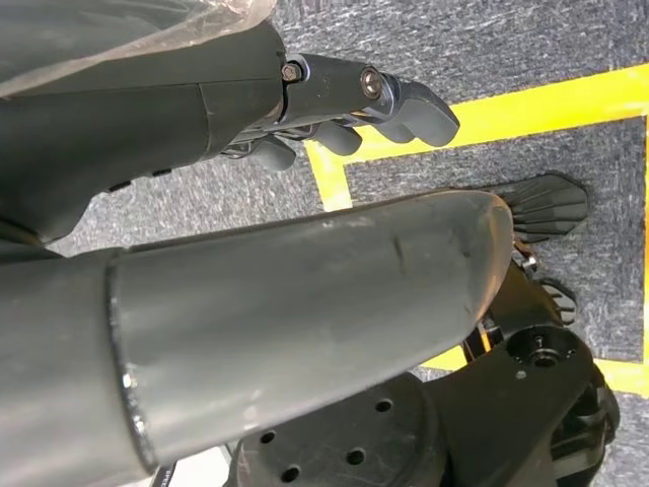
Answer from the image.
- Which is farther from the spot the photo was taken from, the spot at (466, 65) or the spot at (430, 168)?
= spot at (430, 168)
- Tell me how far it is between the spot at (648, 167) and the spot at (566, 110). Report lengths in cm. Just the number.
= 13.3
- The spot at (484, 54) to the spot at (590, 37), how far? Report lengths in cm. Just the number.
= 12.7
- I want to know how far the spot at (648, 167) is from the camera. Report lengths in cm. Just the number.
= 55.8
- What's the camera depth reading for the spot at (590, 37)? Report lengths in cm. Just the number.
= 51.6
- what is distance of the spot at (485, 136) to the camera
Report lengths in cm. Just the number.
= 63.1
